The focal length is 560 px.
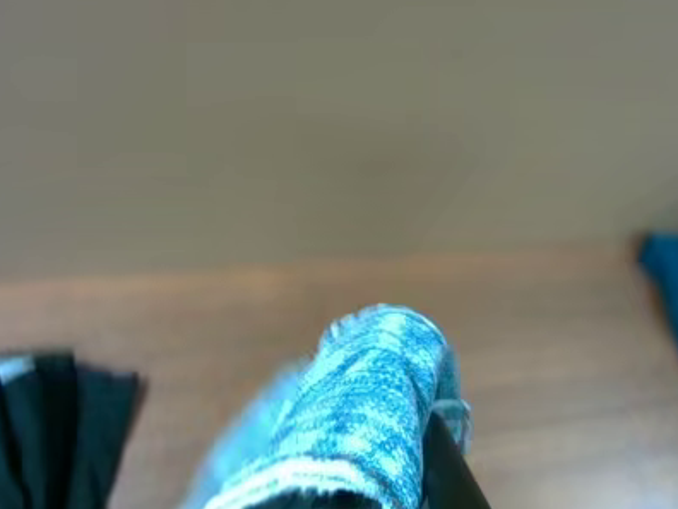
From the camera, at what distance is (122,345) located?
0.563m

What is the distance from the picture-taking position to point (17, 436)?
0.454 meters

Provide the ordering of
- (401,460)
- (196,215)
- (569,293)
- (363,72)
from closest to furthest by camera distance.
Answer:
1. (401,460)
2. (363,72)
3. (196,215)
4. (569,293)

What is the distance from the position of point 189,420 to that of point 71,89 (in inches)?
11.60

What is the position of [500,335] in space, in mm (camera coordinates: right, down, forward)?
(184, 92, 615)

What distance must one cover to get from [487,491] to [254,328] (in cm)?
27.9

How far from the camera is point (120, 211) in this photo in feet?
1.741

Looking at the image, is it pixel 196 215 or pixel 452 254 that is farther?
pixel 452 254

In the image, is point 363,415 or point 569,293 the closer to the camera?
point 363,415

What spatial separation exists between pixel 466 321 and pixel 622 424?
19.9cm

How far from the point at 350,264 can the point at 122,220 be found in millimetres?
244

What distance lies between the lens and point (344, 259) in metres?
0.654

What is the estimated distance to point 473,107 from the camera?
490 mm

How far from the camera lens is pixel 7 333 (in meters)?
0.559

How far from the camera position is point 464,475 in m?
0.069

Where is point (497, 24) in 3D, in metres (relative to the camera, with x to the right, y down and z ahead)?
(0.124, -0.180, 0.421)

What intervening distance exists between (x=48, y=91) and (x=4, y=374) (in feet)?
0.737

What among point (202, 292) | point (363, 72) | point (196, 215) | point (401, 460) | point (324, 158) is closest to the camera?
point (401, 460)

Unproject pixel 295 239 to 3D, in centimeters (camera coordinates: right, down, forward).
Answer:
(-4.5, -1.7, 60.8)

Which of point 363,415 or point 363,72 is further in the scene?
point 363,72

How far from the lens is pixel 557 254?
699 mm

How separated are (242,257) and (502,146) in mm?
300

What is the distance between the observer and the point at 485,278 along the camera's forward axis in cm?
66.2
